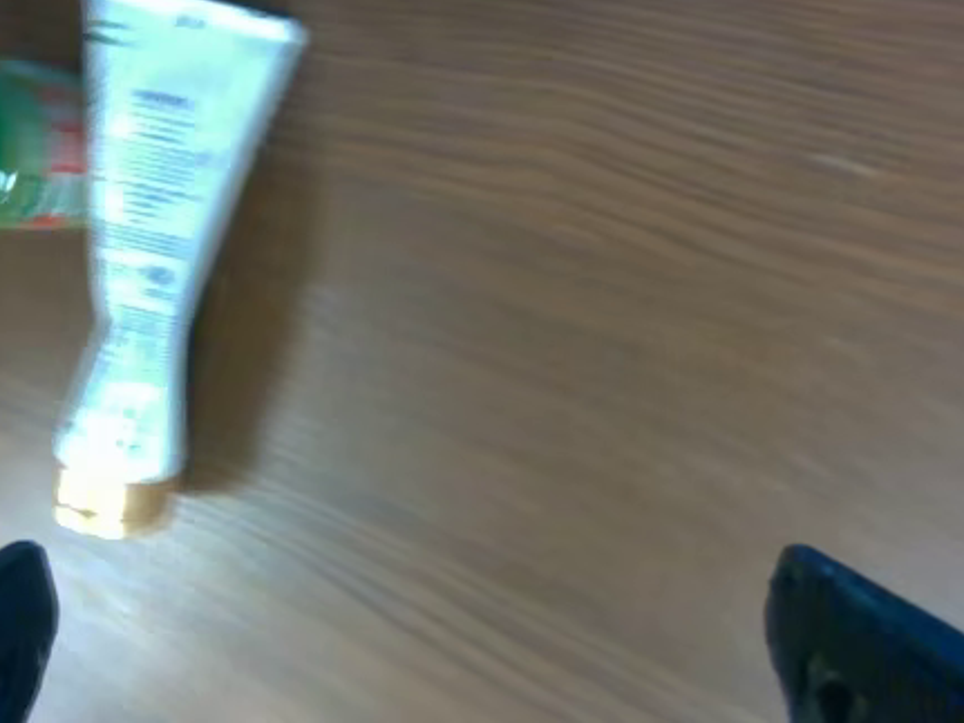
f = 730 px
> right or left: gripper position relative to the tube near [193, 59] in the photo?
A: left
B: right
B: right
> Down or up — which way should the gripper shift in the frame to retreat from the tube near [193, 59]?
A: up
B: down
B: down
